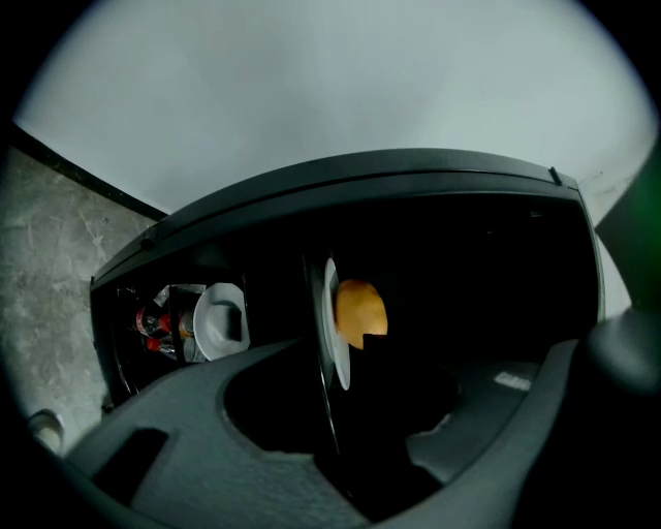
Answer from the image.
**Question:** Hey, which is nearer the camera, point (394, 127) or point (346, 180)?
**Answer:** Point (346, 180)

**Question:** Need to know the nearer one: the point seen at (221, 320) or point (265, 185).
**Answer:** Point (265, 185)

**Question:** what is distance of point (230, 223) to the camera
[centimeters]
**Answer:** 7.7 cm

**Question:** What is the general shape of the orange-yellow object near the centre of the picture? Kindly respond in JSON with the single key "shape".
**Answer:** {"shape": "round"}

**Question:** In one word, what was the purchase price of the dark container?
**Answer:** Unknown

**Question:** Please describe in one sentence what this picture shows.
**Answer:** A wide-angle view looks down into a dark, divided container holding a rounded orange-yellow object, white items and a few bottles, with parts of a gripper in the foreground.

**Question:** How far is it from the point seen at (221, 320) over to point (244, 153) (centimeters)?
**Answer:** 37.0 cm

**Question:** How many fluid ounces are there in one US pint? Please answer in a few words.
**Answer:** 16 US fluid ounces

